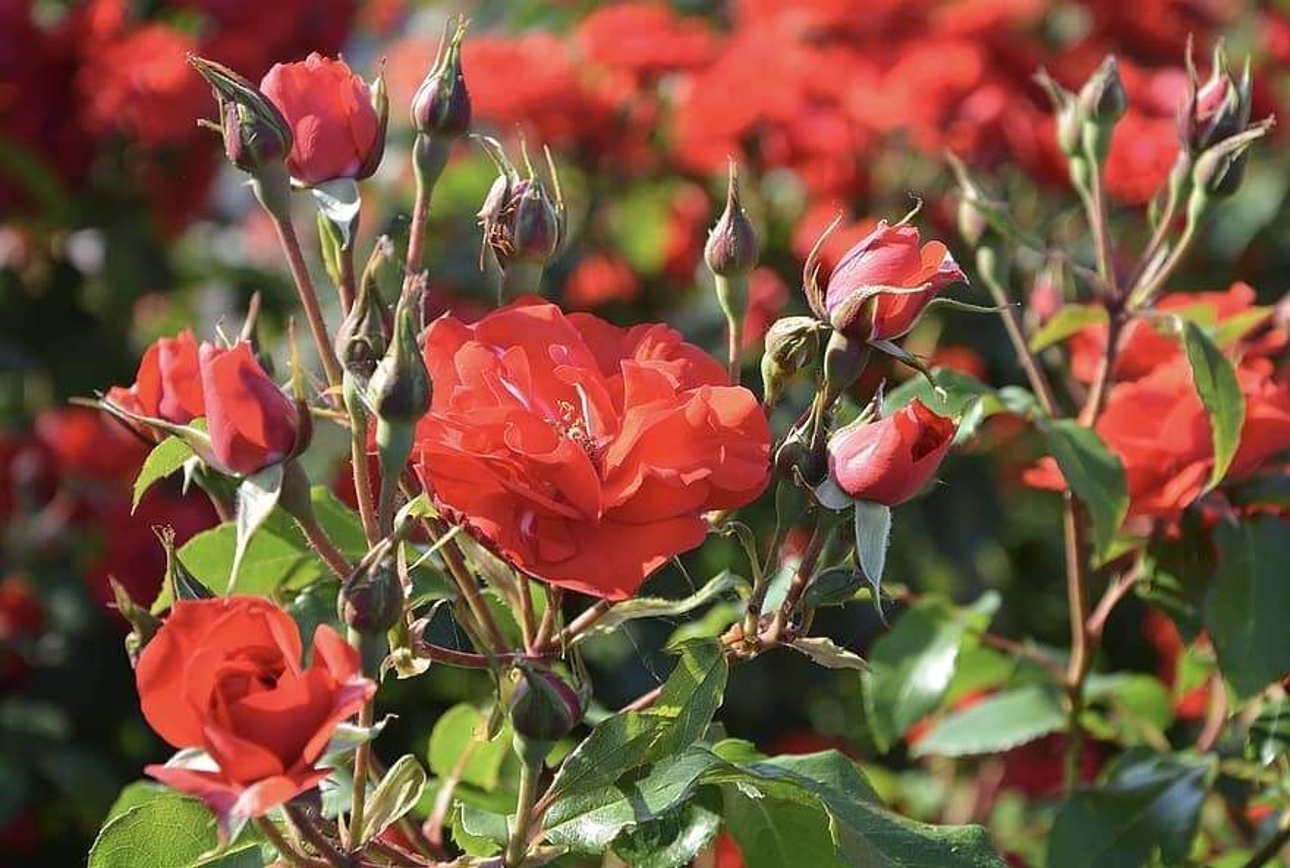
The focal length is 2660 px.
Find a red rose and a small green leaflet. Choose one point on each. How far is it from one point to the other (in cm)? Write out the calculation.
Red rose: pixel (585, 443), depth: about 55.0 cm
Small green leaflet: pixel (1215, 395), depth: about 65.7 cm
Gap in the image plane: about 15.4 cm
Depth gap = 65.7 - 55.0 = 10.7 cm
Distance = sqrt(gap in the image plane^2 + depth gap^2) = sqrt(15.4^2 + 10.7^2) = 18.8 cm
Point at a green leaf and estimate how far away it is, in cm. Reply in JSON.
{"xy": [648, 726], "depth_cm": 54.5}
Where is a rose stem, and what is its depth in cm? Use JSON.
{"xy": [308, 296], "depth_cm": 57.4}
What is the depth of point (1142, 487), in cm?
70.2
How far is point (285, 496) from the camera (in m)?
0.546
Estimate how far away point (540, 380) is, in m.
0.560
